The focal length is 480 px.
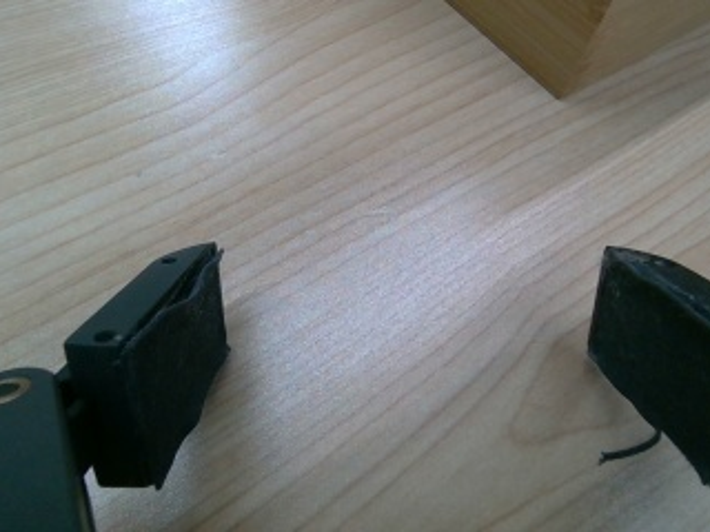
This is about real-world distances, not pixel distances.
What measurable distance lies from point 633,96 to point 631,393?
10.1 cm

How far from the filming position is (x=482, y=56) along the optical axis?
5.84 inches

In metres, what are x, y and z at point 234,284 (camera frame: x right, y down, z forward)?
(-0.028, 0.004, 0.114)

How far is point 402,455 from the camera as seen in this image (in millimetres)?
98

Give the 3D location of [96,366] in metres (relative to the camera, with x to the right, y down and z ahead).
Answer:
(-0.032, 0.013, 0.060)

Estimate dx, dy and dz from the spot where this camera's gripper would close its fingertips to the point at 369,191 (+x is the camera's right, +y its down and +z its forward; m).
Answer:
(-0.007, -0.027, 0.012)

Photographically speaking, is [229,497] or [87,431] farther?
[229,497]

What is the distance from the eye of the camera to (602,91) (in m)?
0.143

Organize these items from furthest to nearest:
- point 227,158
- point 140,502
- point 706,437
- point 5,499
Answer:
point 227,158 → point 140,502 → point 706,437 → point 5,499

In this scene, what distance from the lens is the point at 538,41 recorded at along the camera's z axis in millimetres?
137

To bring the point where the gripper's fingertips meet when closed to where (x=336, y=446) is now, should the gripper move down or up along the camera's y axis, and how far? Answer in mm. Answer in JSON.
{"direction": "down", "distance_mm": 30}

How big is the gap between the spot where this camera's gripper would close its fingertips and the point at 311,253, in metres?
0.024

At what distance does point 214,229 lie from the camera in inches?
4.73

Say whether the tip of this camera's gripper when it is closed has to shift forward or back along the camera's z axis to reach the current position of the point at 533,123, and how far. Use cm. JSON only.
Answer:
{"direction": "forward", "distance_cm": 2.4}

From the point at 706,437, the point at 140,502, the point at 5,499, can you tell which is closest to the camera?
the point at 5,499

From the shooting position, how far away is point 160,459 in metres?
0.068

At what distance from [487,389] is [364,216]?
5.1 cm

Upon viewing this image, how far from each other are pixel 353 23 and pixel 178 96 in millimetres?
60

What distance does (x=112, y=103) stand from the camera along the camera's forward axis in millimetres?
137

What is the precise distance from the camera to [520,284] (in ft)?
0.378

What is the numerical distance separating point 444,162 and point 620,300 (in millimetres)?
62

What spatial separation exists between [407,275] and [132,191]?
0.242 ft

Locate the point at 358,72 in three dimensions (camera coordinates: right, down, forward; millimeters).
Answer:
(1, -58, 144)

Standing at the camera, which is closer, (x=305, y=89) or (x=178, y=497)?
(x=178, y=497)

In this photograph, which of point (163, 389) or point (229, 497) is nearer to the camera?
point (163, 389)

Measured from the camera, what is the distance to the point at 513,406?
10.3 cm

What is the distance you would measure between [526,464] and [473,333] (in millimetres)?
29
